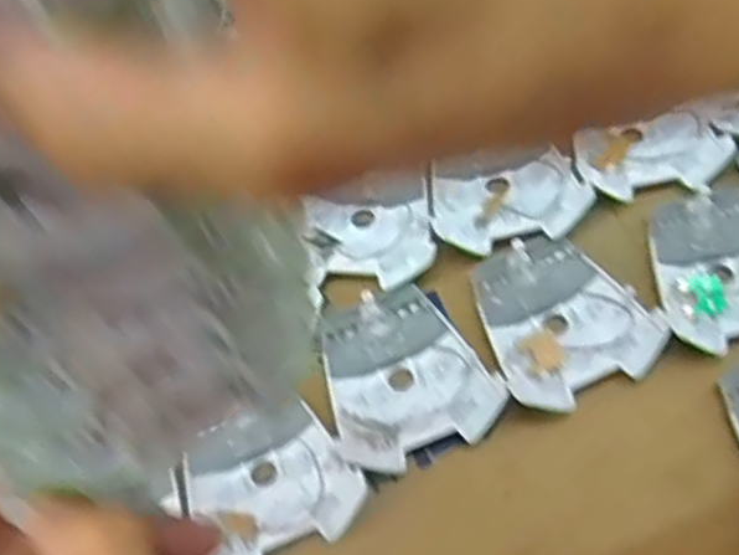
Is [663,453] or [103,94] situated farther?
[663,453]

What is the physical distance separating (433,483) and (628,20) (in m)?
0.406

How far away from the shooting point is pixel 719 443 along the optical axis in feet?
1.629

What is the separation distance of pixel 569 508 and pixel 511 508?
3.4cm

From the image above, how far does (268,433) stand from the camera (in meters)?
0.530

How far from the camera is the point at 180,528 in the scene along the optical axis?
10.08 inches

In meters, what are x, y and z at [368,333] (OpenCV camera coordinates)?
(0.000, 0.036, 0.545)

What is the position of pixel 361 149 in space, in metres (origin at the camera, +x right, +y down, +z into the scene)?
(-0.001, -0.018, 0.133)

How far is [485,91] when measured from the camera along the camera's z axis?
0.424 feet

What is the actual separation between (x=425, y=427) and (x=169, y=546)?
0.274 m

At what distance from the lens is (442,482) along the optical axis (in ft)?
1.653

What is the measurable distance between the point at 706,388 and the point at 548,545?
133 millimetres

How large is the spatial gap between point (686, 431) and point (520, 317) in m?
0.121

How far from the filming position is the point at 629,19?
0.427 ft

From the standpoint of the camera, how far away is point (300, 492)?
0.508 metres

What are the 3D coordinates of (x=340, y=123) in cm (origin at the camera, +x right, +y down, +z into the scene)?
(-0.4, -2.1, 13.1)

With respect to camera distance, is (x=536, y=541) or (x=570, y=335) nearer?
(x=536, y=541)

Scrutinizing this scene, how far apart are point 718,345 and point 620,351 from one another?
0.190ft

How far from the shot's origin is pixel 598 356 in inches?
20.55

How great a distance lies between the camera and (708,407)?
1.658ft

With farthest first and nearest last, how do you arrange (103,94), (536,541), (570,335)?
(570,335) → (536,541) → (103,94)

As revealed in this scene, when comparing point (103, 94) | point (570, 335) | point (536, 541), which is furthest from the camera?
point (570, 335)
